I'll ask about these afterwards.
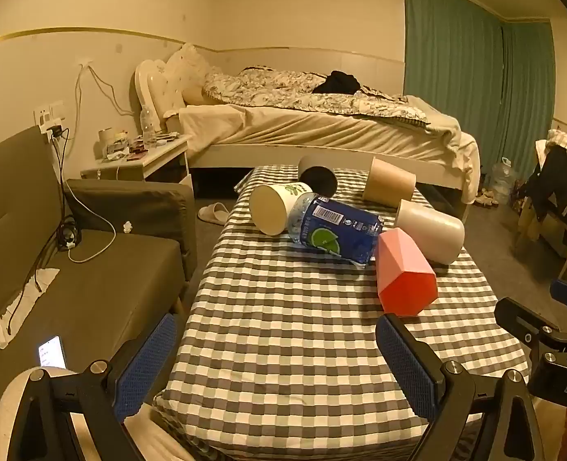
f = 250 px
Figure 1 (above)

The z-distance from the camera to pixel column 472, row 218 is 155.1 cm.
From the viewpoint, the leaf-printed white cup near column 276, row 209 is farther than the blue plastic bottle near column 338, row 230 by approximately 4.7 cm.
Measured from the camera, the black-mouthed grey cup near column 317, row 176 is 43.0 cm away.
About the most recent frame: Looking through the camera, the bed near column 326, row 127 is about 125.0 cm away.
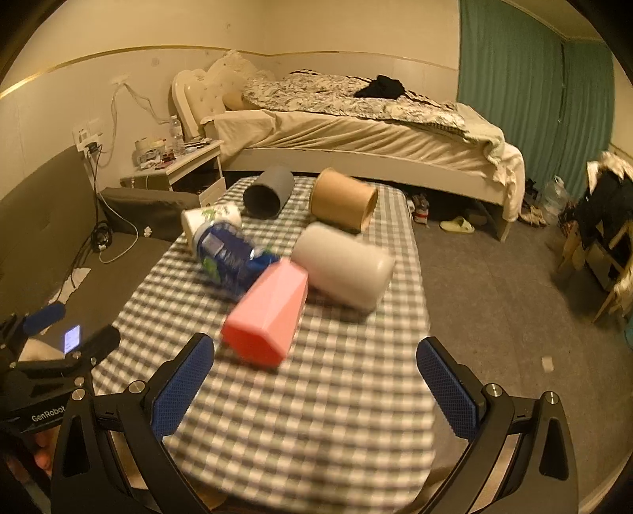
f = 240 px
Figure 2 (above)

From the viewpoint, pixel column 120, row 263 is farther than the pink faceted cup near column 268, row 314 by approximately 43.2 cm.
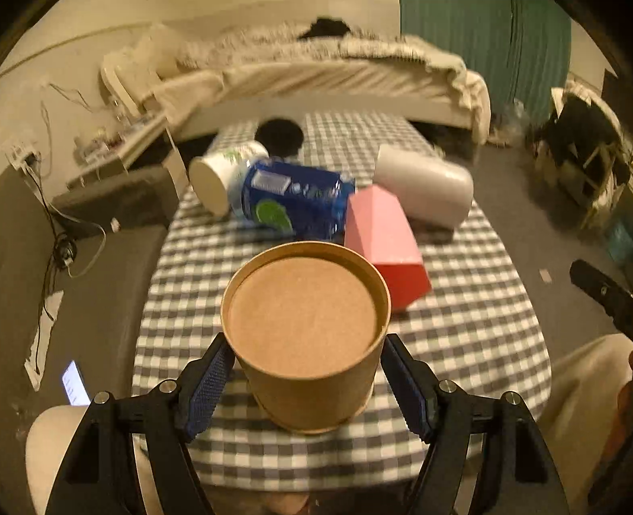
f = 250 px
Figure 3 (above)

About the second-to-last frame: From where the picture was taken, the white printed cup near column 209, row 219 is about 29.5 cm away.
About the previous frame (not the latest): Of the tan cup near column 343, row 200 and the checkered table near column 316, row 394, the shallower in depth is the checkered table.
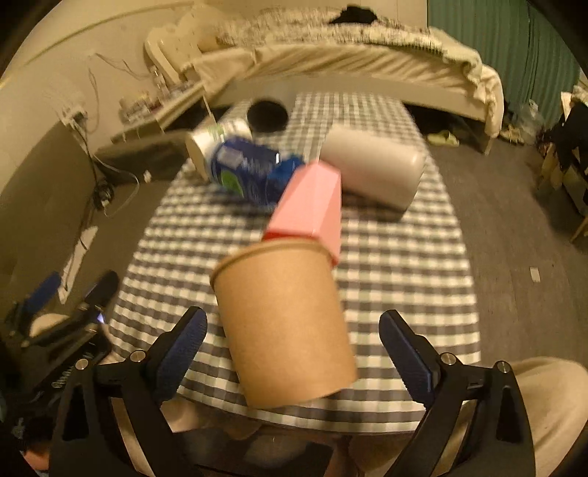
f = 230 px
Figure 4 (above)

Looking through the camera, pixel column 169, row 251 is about 24.0 cm away.
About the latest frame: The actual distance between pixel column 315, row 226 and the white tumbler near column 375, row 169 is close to 9.5 cm.
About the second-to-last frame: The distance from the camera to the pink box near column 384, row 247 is 15.8 cm.
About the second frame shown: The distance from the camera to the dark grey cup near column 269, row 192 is 40.7 cm.
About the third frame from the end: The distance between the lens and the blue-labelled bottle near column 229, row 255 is 25.1 cm.
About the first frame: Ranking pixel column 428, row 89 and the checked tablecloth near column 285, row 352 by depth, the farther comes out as pixel column 428, row 89.
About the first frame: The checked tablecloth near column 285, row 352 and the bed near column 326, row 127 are 125.3 cm apart.
